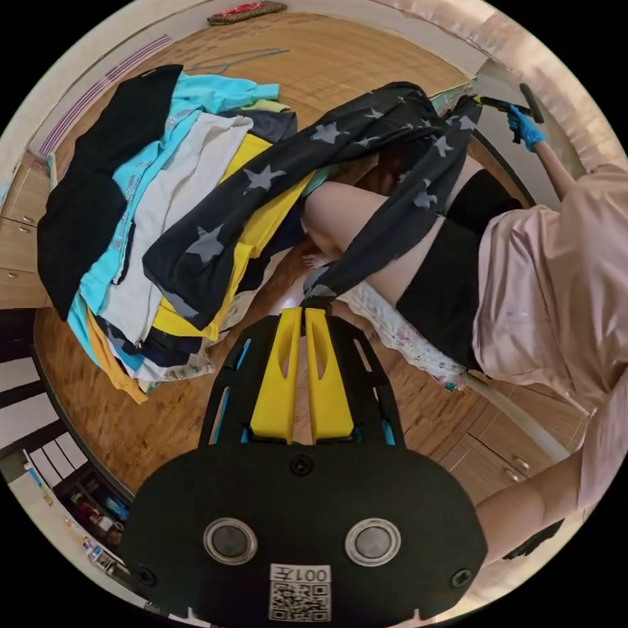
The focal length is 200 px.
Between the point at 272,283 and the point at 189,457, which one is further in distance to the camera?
the point at 272,283

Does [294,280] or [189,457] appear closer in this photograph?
[189,457]

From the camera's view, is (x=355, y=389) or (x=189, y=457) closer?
(x=189, y=457)

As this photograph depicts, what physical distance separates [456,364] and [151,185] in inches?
29.54

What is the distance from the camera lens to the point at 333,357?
88 mm

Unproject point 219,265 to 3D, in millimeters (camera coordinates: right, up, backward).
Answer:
(-152, 79, -294)

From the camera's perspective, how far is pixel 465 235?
10.97 inches

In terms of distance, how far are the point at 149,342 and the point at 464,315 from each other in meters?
0.574

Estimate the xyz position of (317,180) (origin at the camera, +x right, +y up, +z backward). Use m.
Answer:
(0.008, 0.263, -0.341)

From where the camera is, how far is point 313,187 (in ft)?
1.145

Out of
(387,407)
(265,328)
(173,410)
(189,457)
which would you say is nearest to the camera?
(189,457)

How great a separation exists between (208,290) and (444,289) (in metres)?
0.389

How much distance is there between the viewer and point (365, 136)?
308mm

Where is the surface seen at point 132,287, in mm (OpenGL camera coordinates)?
(-335, 49, -273)

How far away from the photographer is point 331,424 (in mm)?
64

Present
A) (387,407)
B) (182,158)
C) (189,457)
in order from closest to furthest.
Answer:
(189,457) < (387,407) < (182,158)

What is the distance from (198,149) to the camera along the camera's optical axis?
0.845 feet

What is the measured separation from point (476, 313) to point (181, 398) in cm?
122.9

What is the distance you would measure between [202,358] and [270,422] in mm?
640

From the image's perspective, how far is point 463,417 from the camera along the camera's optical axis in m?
0.982

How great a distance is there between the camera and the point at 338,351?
9.1 cm

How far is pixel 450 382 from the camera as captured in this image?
0.412 m

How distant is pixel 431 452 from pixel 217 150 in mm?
1686
